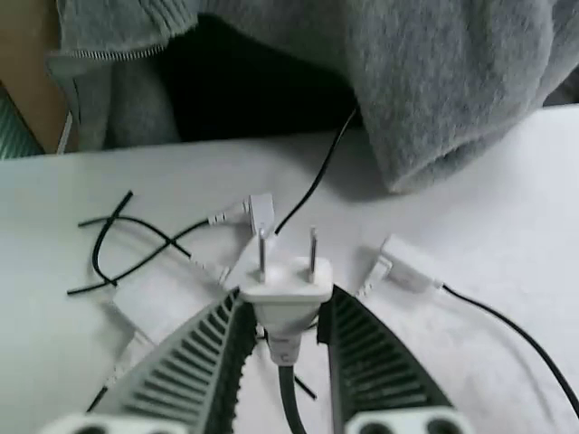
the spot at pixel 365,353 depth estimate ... 9.6 centimetres.
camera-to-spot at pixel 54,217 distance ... 33.3 centimetres.
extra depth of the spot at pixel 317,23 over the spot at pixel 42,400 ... 4.1 centimetres.
